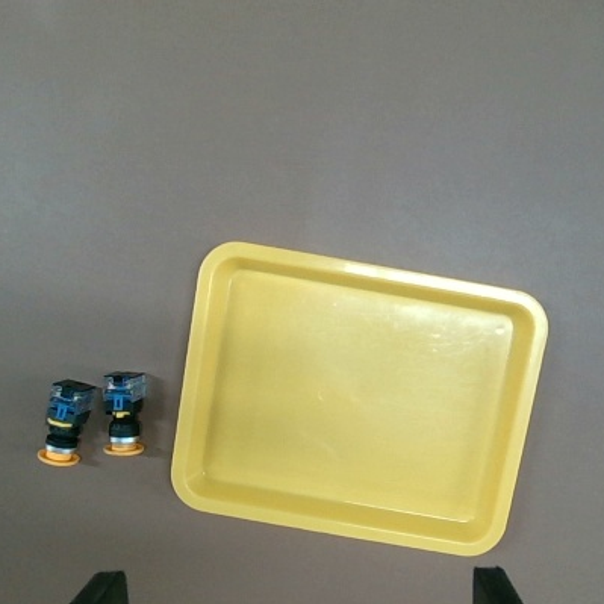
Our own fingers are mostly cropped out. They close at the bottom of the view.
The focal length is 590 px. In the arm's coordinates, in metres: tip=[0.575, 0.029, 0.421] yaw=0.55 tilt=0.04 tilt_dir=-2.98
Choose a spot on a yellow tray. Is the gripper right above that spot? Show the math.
Yellow tray: pixel (358, 394)
Going straight down, the gripper lands at: (341, 383)
Error right in the picture ~ 0.016 m
Error up in the picture ~ -0.011 m
Picture right, in the arm's axes = (cos(yaw), sin(yaw)) = (cos(0.55), sin(0.55)) = (0.853, 0.523)
Picture up, in the arm's axes = (-sin(yaw), cos(yaw)) = (-0.523, 0.853)
Move = error right * picture right + error up * picture up = 0.016 * (0.853, 0.523) + (-0.011) * (-0.523, 0.853) = (0.019, -0.001) m
Goal = tip + move = (0.575, 0.029) + (0.019, -0.001) = (0.594, 0.028) m
Length of the move = sqrt(0.019**2 + (-0.001)**2) = 0.019 m
Lined up (within 0.02 m)? 0.019 < 0.02, so yes
